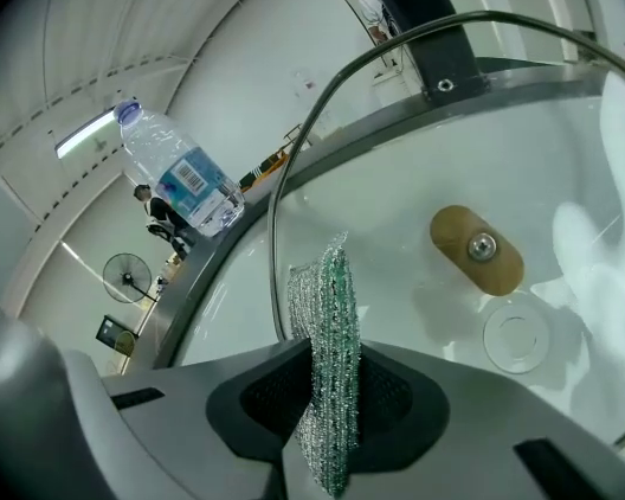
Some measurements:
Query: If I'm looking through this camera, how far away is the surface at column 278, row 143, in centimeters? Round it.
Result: 257 centimeters
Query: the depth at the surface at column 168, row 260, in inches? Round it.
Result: 118 inches
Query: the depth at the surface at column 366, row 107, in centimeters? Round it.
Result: 186 centimeters
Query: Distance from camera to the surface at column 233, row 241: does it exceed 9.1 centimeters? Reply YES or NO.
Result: YES
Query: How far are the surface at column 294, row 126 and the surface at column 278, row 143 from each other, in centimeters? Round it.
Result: 39 centimeters
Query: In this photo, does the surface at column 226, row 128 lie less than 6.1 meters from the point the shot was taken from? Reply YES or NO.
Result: YES
